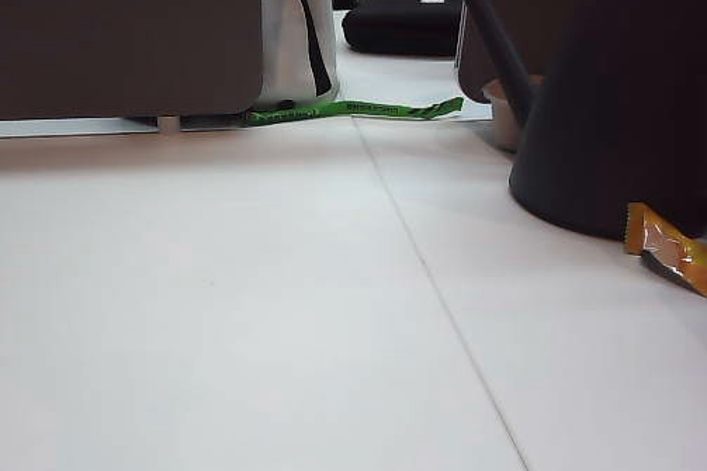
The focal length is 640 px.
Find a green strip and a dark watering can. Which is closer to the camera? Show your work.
Green strip: at (338, 108), depth ~ 71.7 cm
Dark watering can: at (616, 120), depth ~ 43.5 cm
Depths: 43.5 < 71.7
Closer to the camera: dark watering can
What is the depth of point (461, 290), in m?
0.41
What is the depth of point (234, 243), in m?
0.47
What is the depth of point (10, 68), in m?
0.63
